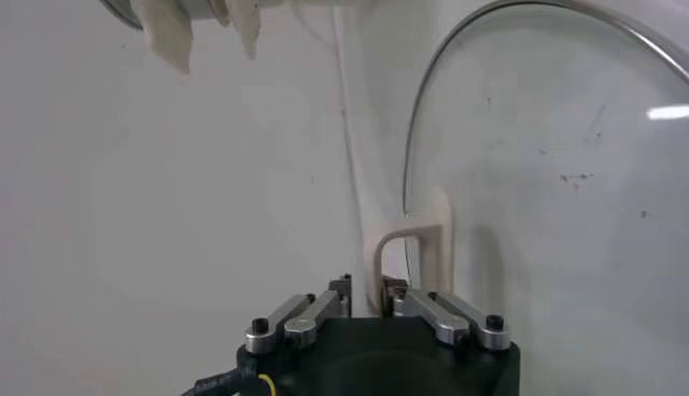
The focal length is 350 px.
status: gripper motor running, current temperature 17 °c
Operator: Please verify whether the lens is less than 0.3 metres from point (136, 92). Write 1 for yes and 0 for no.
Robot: 0
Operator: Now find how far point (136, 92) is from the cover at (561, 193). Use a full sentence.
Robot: A straight line from the cover at (561, 193) to point (136, 92) would be 0.586 metres long.
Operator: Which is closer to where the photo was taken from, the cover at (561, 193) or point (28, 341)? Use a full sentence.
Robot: Of the cover at (561, 193) and point (28, 341), the shallower in depth is the cover at (561, 193).
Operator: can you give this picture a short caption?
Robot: robot gripper at a lid's cream handle
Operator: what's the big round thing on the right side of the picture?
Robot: a clear glass lid with a metal rim
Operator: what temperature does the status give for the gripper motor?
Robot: 17 °c
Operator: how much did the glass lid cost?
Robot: can't tell from the photo
